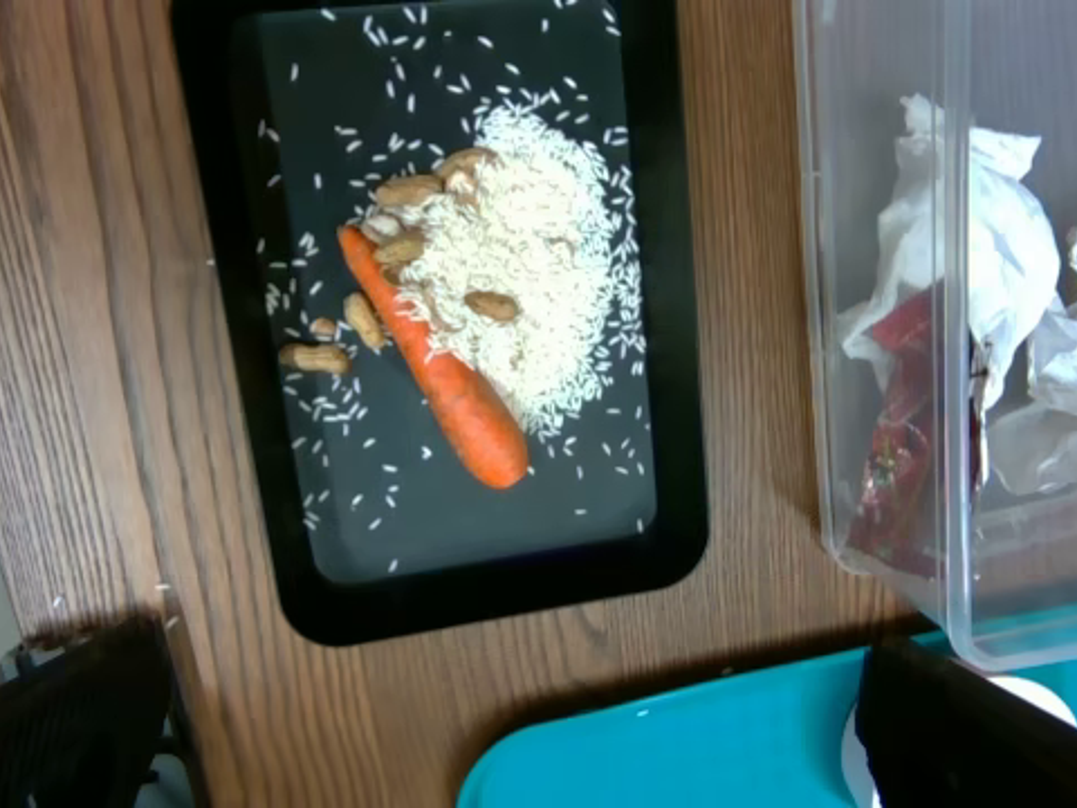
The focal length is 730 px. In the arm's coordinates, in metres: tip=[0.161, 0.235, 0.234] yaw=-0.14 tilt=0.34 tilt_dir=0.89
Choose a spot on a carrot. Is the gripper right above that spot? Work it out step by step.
Carrot: pixel (481, 429)
Where the gripper would land: (418, 395)
Offset right in the image: about 0.026 m
Offset up in the image: about -0.012 m
Image right, in the arm's axes = (cos(yaw), sin(yaw)) = (cos(-0.14), sin(-0.14)) = (0.990, -0.140)
Image up, in the arm's axes = (-sin(yaw), cos(yaw)) = (0.140, 0.990)
Move = offset right * image right + offset up * image up = 0.026 * (0.990, -0.140) + (-0.012) * (0.140, 0.990) = (0.024, -0.016) m
New position = tip + move = (0.161, 0.235) + (0.024, -0.016) = (0.185, 0.219) m
Distance to move = sqrt(0.024^2 + (-0.016)^2) = 0.029 m
Lined up (within 0.02 m)? 0.029 >= 0.02, so no
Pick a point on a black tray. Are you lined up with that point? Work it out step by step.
Black tray: pixel (591, 535)
Where the gripper would land: (418, 395)
Offset right in the image: about 0.083 m
Offset up in the image: about -0.070 m
Image right, in the arm's axes = (cos(yaw), sin(yaw)) = (cos(-0.14), sin(-0.14)) = (0.990, -0.140)
Image up, in the arm's axes = (-sin(yaw), cos(yaw)) = (0.140, 0.990)
Move = offset right * image right + offset up * image up = 0.083 * (0.990, -0.140) + (-0.070) * (0.140, 0.990) = (0.072, -0.081) m
New position = tip + move = (0.161, 0.235) + (0.072, -0.081) = (0.233, 0.154) m
Distance to move = sqrt(0.072^2 + (-0.081)^2) = 0.108 m
Lined up (within 0.02 m)? 0.108 >= 0.02, so no
